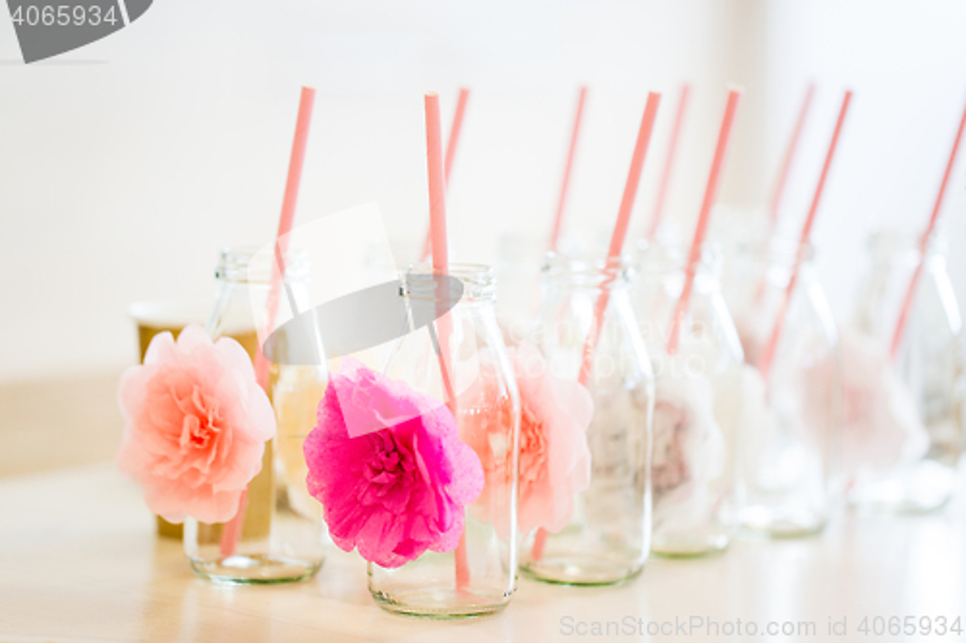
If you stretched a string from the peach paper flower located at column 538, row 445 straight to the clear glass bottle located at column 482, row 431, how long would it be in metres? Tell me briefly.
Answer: Just about 0.036 m.
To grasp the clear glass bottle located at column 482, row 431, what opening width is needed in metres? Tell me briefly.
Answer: 0.061 m wide.
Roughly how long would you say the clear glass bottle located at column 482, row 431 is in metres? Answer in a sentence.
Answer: I make the clear glass bottle located at column 482, row 431 about 0.138 m.
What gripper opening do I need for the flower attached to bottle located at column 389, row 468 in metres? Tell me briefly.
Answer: Probably around 0.078 m.
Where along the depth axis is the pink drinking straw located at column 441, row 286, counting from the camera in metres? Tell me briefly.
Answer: About 0.682 m.
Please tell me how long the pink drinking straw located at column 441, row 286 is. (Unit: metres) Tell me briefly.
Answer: Probably 0.196 m.
